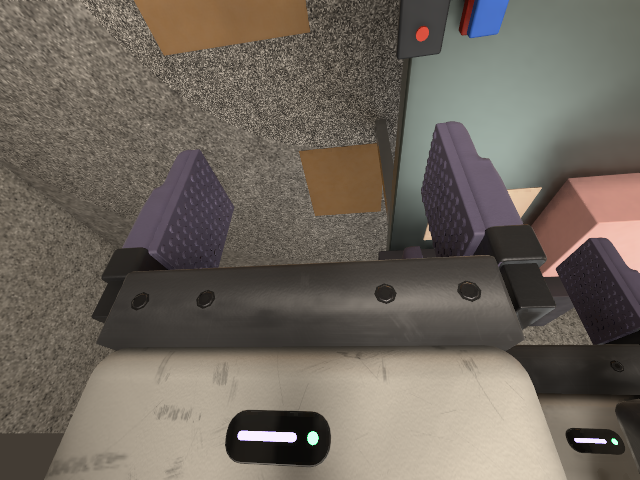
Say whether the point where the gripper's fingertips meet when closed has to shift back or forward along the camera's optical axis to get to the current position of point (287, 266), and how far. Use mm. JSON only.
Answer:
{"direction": "back", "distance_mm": 57}

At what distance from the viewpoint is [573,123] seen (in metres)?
0.48

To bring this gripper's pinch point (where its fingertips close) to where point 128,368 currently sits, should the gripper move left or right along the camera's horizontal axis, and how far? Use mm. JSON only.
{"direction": "left", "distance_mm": 41}

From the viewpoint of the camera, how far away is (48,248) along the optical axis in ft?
6.12

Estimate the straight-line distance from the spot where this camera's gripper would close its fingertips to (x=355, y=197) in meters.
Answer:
1.69

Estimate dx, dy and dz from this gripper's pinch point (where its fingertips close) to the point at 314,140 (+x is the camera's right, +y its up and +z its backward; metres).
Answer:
(-0.028, 0.483, -1.322)

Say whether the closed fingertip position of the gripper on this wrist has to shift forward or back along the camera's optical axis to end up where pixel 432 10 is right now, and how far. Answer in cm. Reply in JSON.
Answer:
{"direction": "forward", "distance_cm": 22.0}

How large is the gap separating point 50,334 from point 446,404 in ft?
8.57

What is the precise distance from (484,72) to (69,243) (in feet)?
8.51

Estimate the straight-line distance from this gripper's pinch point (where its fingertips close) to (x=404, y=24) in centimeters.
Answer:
35.5

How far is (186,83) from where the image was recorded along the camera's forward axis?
4.024 feet

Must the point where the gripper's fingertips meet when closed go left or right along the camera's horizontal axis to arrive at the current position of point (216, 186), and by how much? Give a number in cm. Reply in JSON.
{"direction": "left", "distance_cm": 4.7}

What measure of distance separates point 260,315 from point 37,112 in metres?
1.98

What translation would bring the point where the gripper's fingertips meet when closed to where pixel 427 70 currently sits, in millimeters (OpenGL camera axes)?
(161, 222, -291)

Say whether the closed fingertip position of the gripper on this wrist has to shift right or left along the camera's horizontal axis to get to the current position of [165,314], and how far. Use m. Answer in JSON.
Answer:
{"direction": "left", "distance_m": 0.037}

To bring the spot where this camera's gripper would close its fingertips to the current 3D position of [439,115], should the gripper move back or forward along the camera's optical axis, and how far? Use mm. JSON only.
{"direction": "forward", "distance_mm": 350}

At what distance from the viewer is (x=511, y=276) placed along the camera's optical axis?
6.8cm

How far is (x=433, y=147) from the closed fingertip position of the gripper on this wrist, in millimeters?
49

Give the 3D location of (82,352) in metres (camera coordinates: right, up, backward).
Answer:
(-1.737, -0.823, -2.051)

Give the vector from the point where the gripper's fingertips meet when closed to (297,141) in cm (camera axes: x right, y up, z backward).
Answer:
(-11.6, 48.1, -133.0)
